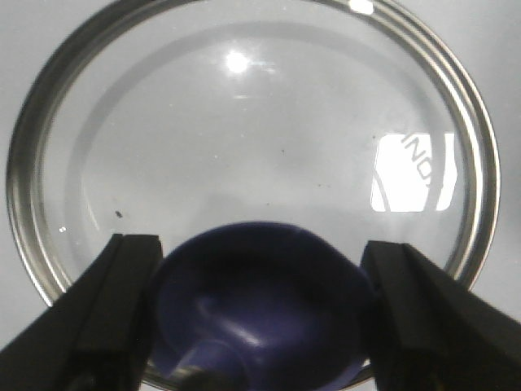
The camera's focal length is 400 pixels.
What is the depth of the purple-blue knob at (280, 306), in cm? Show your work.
Physical size ≈ 4.9 cm
Edges: (153, 306), (365, 306)
Size in pixels = 365 − 153 = 212 px
Distance from the camera = focal length × physical size / size in pixels = 400 × 4.9 / 212 = 9.2 cm
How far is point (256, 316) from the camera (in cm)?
9.4
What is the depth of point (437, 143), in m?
0.147
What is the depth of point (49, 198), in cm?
15.3
